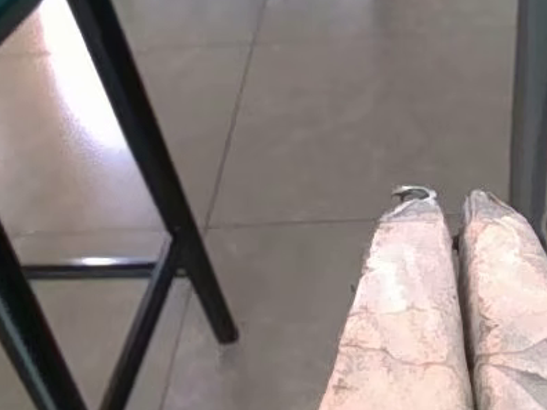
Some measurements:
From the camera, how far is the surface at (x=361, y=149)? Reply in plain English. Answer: From where the picture was taken, the surface at (x=361, y=149) is about 143.7 cm away.
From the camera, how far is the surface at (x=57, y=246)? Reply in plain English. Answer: From where the picture was taken, the surface at (x=57, y=246) is about 133.4 cm away.
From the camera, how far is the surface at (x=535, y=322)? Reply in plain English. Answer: From where the picture was taken, the surface at (x=535, y=322) is about 10.5 cm away.
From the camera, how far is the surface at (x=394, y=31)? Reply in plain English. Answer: From where the picture was taken, the surface at (x=394, y=31) is about 177.6 cm away.
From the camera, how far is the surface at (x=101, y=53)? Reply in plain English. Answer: From where the picture was taken, the surface at (x=101, y=53) is about 84.5 cm away.
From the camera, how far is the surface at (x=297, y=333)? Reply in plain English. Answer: From where the picture was taken, the surface at (x=297, y=333) is about 111.4 cm away.
